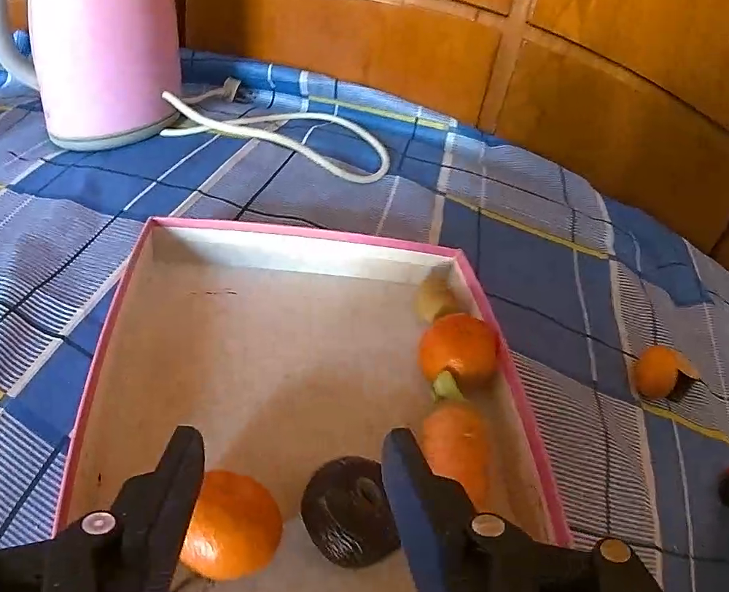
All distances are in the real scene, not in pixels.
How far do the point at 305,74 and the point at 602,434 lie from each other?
1.478 ft

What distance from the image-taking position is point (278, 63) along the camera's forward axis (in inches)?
18.37

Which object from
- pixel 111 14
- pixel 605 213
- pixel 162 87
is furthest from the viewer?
pixel 605 213

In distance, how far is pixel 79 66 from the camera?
0.29 metres

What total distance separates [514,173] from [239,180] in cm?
27.9

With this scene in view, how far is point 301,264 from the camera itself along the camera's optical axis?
0.26 m

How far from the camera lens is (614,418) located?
0.816 ft

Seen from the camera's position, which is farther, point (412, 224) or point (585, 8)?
point (585, 8)

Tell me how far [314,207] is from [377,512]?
0.761 feet

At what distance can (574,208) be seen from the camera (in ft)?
1.34

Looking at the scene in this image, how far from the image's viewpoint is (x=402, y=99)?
18.69 inches

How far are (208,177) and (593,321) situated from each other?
319mm

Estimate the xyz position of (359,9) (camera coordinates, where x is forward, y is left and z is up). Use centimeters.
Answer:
(41.7, -0.7, 31.2)

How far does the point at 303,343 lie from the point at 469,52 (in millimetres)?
388

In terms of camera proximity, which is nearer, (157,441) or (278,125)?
(157,441)

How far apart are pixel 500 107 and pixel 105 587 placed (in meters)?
0.53

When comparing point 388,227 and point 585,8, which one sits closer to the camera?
point 388,227

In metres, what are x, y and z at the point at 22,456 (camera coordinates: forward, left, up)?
(0.142, 0.145, -0.069)

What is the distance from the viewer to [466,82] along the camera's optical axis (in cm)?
45.5

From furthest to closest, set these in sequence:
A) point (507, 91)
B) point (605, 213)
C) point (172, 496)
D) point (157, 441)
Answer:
point (507, 91)
point (605, 213)
point (157, 441)
point (172, 496)

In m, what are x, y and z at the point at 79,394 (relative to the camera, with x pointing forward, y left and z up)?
(0.173, 0.130, -0.045)

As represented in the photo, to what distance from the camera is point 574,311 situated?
0.32m

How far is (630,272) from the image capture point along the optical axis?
1.230ft
